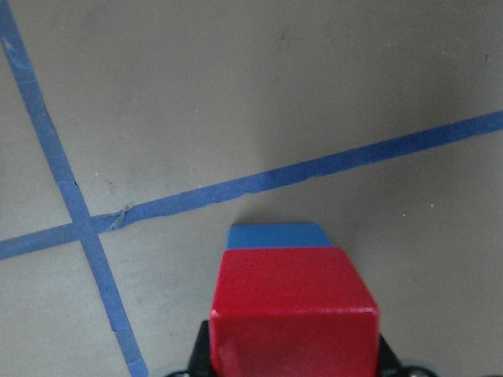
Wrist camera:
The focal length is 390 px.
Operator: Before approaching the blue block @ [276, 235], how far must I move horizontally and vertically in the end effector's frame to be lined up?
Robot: left by 0.1 in, up by 1.4 in
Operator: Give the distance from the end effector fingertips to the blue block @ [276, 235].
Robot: around 2.1 in
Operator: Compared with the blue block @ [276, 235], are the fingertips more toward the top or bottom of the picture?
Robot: bottom
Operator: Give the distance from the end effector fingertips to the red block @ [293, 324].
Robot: around 1.9 in
